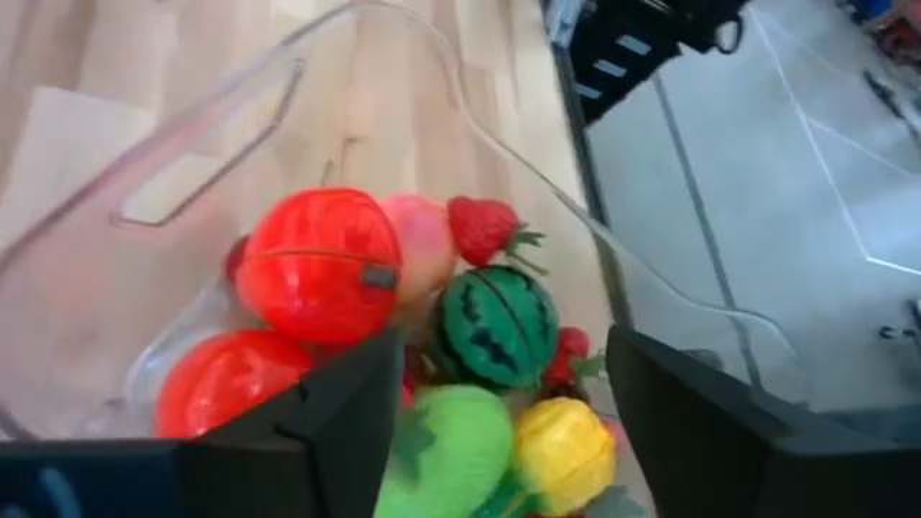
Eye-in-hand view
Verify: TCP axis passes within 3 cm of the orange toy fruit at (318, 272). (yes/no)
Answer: No
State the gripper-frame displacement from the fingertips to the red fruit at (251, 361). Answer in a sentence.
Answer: Relative to the gripper's fingertips, the red fruit at (251, 361) is positioned 8 cm left, 3 cm down and 4 cm forward.
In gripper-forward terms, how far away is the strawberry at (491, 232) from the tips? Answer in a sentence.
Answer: The approach depth from the fingertips to the strawberry at (491, 232) is about 10 cm.
